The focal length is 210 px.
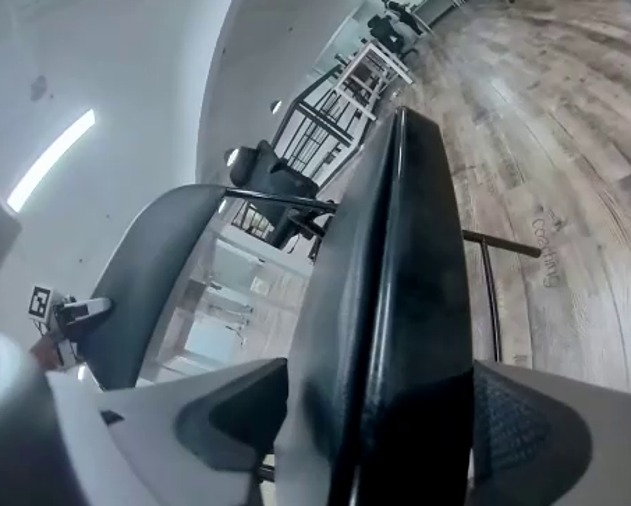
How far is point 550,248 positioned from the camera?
1.054 ft

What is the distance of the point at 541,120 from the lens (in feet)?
1.408

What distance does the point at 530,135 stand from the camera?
46.4 centimetres

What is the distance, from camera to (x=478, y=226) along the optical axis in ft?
1.852

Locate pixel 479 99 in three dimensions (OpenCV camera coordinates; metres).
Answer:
(0.863, -0.893, 0.807)

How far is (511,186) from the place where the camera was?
19.24 inches

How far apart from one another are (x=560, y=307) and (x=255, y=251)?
918mm

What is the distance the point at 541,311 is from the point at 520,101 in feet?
3.103

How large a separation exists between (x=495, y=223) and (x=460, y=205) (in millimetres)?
188

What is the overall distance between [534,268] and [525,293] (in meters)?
0.071

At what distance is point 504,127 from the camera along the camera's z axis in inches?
23.14

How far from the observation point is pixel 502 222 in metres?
0.483

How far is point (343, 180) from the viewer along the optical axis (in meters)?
2.487

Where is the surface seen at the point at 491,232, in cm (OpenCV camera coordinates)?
(53.6, -7.2, 51.0)

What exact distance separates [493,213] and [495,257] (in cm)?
16.3

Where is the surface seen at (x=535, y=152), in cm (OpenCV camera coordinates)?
(70.9, -35.8, 43.0)

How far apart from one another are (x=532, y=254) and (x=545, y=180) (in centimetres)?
26.3

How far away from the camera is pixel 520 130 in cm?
51.1
